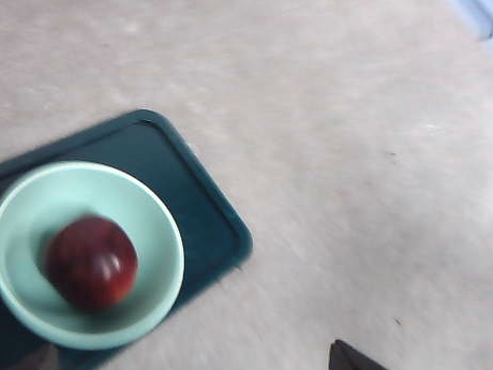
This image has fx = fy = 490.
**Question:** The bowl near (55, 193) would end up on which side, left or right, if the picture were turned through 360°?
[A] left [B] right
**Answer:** A

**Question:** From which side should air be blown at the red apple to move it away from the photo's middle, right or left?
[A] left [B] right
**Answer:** B

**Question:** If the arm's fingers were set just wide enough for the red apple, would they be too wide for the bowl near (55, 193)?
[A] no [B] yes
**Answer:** A

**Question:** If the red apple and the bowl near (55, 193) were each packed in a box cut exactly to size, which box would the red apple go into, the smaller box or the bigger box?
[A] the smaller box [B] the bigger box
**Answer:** A

